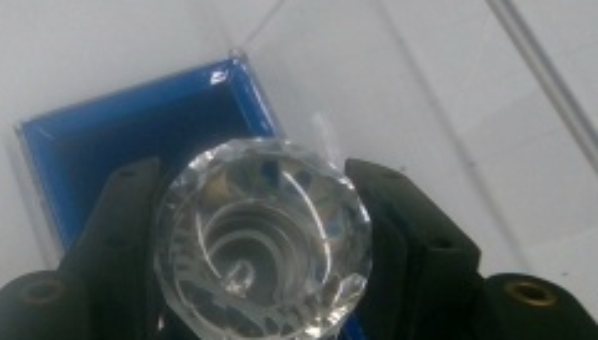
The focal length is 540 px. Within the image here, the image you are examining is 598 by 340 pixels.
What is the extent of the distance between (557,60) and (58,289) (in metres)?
0.250

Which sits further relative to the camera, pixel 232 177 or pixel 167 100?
pixel 167 100

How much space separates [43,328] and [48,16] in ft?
0.583

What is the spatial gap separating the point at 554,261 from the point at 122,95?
0.575 feet

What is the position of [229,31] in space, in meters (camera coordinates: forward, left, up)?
(0.223, 0.029, 0.057)

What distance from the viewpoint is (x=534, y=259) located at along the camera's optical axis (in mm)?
223

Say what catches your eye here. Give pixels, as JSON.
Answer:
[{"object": "clear faceted-handle stamp", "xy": [261, 246]}]

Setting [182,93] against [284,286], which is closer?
[284,286]

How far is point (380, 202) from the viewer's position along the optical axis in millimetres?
92

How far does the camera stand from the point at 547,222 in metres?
0.230

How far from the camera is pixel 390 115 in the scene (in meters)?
0.229

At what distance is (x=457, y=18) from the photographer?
256 millimetres

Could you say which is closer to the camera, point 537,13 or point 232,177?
point 232,177

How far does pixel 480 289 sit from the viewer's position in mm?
78

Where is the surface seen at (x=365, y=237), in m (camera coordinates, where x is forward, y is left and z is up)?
(0.090, -0.010, -0.011)

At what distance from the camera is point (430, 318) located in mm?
81

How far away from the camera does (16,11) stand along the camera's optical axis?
200 mm

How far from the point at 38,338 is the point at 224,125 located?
137 mm
